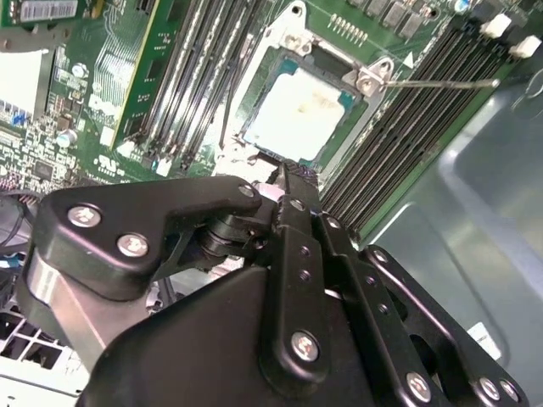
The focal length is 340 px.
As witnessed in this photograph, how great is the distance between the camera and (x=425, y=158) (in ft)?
0.691

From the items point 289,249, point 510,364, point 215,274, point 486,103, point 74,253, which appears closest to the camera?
point 74,253

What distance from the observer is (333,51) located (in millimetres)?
175

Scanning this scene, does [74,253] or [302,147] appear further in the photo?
[302,147]

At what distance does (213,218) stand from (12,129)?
18.5 cm

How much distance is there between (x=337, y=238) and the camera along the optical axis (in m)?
0.118

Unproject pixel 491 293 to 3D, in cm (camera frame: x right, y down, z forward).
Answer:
(9.6, 4.0, 14.4)

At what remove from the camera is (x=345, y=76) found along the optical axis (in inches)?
7.24

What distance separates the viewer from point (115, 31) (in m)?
0.177

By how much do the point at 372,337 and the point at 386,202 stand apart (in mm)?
166

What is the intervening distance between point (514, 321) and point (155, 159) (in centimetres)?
19.4

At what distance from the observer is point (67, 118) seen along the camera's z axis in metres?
0.200

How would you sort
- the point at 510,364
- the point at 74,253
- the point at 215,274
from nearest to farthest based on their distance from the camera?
the point at 74,253 < the point at 510,364 < the point at 215,274

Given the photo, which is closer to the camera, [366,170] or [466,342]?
[466,342]

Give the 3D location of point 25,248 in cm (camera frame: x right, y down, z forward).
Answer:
(-17.2, 3.2, 23.4)

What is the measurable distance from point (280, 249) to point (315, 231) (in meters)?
0.038

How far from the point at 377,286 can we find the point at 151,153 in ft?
0.506

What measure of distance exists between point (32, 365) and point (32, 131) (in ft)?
0.497

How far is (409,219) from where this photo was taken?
0.706 feet

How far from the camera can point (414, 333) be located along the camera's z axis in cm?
10.1

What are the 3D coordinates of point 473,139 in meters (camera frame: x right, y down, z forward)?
(0.120, -0.037, 0.197)

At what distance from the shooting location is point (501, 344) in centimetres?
13.1

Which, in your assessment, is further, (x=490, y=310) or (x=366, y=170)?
(x=366, y=170)
